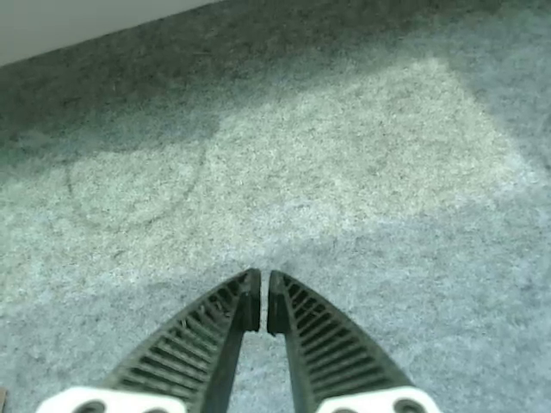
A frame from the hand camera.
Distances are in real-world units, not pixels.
Prompt: Next, the distance between the point at (87, 282) and the point at (393, 27). A rough figure will do.
Response: The segment joining the point at (87, 282) and the point at (393, 27) has a length of 11 inches.

Prompt: Camera distance of the point at (285, 106)? A rough figure will do.
Response: The point at (285, 106) sits 10 inches from the camera.

Prompt: Would you say the point at (40, 321) lies more than 6.6 inches from where the camera is? Return a boolean.
Response: true

